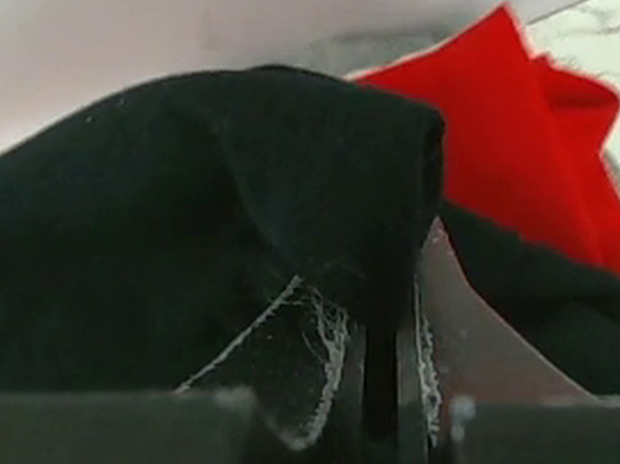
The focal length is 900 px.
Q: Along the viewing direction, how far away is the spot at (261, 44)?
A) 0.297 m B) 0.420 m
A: A)
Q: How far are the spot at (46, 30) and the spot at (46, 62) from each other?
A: 0.017 m
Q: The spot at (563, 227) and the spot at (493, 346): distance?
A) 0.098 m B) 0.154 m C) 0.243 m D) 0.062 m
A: B)
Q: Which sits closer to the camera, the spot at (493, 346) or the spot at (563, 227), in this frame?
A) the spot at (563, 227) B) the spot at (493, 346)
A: B)
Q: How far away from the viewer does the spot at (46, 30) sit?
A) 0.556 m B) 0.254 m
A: B)
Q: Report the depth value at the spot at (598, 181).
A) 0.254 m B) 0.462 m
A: A)
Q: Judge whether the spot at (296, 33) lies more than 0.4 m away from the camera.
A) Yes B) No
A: B)
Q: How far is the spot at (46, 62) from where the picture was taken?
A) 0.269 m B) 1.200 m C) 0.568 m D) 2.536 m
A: A)
